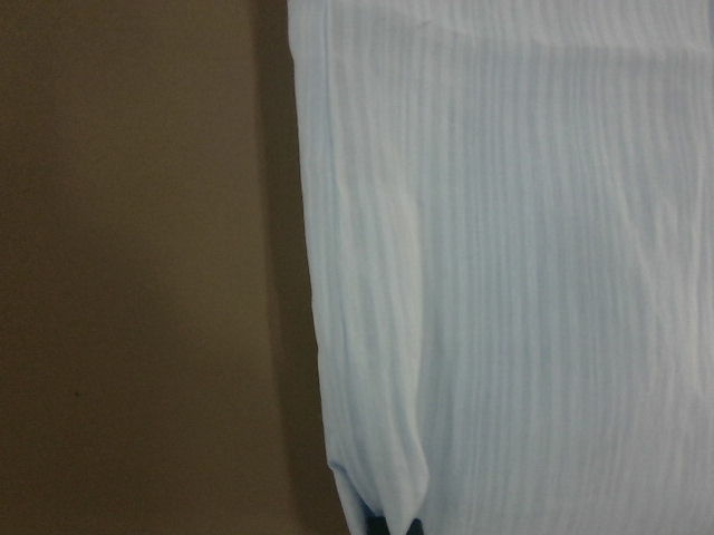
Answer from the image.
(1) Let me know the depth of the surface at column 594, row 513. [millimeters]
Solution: 178 mm
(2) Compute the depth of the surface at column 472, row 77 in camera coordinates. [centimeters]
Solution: 17.8 cm
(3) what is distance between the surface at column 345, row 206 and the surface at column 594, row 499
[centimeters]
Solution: 13.1 cm
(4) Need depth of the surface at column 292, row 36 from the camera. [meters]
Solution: 0.169 m
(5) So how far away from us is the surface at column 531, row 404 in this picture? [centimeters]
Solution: 17.6 cm
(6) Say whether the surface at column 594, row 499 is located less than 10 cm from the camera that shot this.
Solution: no
